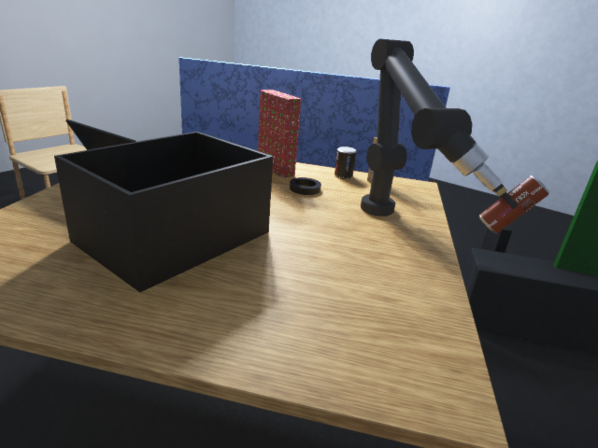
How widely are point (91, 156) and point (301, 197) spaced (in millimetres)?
658

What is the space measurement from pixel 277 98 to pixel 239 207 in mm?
617

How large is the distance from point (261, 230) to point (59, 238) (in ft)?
1.653

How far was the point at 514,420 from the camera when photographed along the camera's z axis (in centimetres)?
164.2

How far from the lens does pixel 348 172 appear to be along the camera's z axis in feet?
5.195

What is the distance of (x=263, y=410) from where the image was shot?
5.210 ft

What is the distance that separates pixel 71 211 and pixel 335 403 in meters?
0.730

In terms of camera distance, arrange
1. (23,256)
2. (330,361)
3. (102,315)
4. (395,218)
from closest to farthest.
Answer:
1. (330,361)
2. (102,315)
3. (23,256)
4. (395,218)

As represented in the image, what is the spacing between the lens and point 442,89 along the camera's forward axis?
1797mm

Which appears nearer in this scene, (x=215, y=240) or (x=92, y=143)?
(x=215, y=240)

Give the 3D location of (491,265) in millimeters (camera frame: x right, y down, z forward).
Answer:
(956, 206, 2034)

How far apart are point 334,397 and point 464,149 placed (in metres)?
0.551

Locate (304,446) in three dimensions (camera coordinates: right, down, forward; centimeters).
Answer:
(1.8, 79.6, 146.6)

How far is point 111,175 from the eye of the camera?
103.3 cm

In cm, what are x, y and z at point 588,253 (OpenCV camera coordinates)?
(140.8, 14.3, 199.8)

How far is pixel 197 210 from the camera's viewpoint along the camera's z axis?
906mm

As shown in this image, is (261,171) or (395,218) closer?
(261,171)

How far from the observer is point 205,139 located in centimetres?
118.2

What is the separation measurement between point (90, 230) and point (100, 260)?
74 mm

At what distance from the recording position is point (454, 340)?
80.3 centimetres

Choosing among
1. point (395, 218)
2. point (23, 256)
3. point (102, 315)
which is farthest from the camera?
point (395, 218)

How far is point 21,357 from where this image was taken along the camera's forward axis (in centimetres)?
172.6
